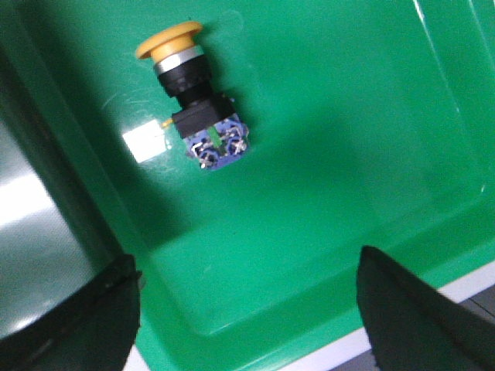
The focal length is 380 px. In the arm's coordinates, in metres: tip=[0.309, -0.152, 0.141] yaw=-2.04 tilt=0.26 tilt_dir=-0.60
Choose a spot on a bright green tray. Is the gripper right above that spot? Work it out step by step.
Bright green tray: at (365, 102)
Spot straight below the gripper: (245, 206)
Offset right in the picture ~ 0.077 m
Offset up in the picture ~ 0.064 m
Picture right, in the arm's axes = (cos(yaw), sin(yaw)) = (cos(-2.04), sin(-2.04)) = (-0.452, -0.892)
Picture up, in the arm's axes = (-sin(yaw), cos(yaw)) = (0.892, -0.452)
Move = offset right * picture right + offset up * picture up = 0.077 * (-0.452, -0.892) + 0.064 * (0.892, -0.452) = (0.022, -0.098) m
New position = tip + move = (0.309, -0.152) + (0.022, -0.098) = (0.331, -0.250) m
Distance to move = sqrt(0.022**2 + (-0.098)**2) = 0.100 m
Lined up (within 0.02 m)? 0.100 >= 0.02, so no
